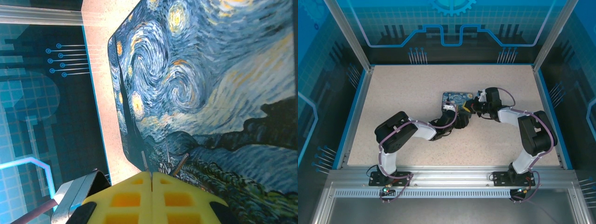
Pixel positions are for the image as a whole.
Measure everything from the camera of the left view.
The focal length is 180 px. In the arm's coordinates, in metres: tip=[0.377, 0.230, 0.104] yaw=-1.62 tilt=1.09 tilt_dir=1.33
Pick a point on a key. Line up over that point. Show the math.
Key: pixel (145, 162)
Where the gripper would land: (188, 168)
Gap right in the picture ≈ -0.057 m
Gap up in the picture ≈ -0.026 m, ignoring height (the point only appears above the landing spot because of the viewpoint)
Picture right, in the arm's axes = (cos(yaw), sin(yaw)) = (cos(-1.62), sin(-1.62)) = (-0.049, -0.999)
Picture up, in the arm's axes = (-sin(yaw), cos(yaw)) = (0.999, -0.049)
Move = gap right × picture right + gap up × picture up = -0.057 × (-0.049, -0.999) + (-0.026) × (0.999, -0.049) = (-0.023, 0.058) m
Goal = tip + move = (0.377, 0.230) + (-0.023, 0.058) = (0.354, 0.288) m
Length of the move = √((-0.023)² + 0.058²) = 0.062 m
Lined up before moving (within 0.02 m)? 0.062 ≥ 0.02, so no
